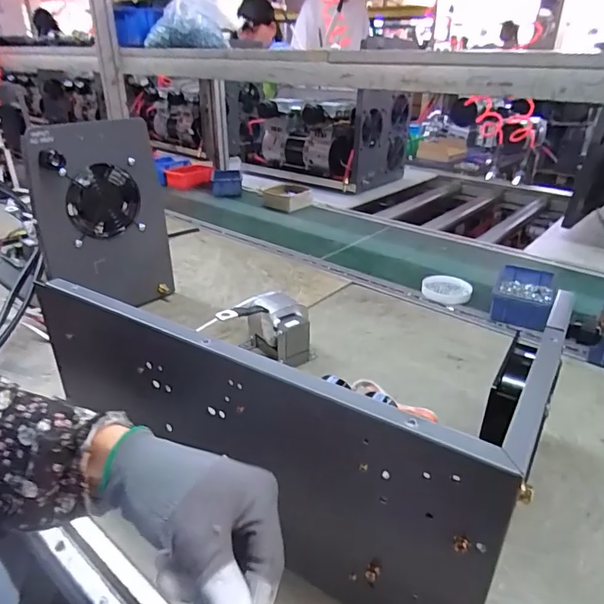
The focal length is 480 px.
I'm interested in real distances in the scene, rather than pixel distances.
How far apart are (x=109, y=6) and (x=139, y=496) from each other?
132.0 cm

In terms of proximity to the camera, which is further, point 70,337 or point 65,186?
point 65,186

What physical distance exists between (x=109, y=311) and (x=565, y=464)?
49.8 cm

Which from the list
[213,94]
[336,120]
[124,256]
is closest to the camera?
[124,256]

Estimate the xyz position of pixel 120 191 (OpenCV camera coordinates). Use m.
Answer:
(-0.286, -0.175, 0.752)

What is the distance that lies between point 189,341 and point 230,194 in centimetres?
118.7

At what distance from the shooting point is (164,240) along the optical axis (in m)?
0.82

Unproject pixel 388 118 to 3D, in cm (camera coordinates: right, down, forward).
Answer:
(27.7, -59.0, 153.3)

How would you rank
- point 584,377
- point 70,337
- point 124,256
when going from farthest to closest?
point 124,256
point 584,377
point 70,337

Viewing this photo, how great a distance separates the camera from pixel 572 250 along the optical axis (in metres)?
1.14

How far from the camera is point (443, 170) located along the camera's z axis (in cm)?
187.7

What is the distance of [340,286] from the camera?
92.1 cm

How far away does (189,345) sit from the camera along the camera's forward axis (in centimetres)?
36.5

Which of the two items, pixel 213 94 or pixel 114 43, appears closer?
pixel 114 43

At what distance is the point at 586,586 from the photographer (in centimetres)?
40.4

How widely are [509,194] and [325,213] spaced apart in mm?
703

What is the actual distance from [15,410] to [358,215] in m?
1.12

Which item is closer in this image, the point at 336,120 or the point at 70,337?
the point at 70,337

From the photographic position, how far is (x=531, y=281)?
0.86m

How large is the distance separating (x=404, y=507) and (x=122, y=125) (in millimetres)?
666

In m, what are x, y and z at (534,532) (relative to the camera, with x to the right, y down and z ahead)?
(0.220, 0.218, 0.449)

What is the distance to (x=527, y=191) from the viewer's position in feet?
5.28

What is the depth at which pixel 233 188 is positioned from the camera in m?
1.46
